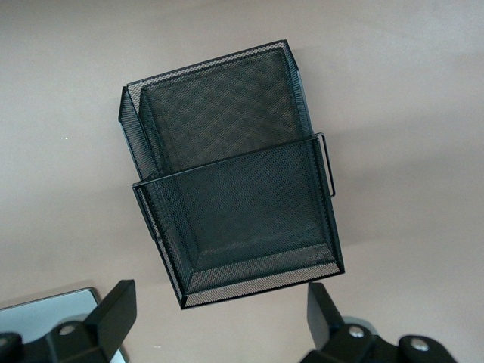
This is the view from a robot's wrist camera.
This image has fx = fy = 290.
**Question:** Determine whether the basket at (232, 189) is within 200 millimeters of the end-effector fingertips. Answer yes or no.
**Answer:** no

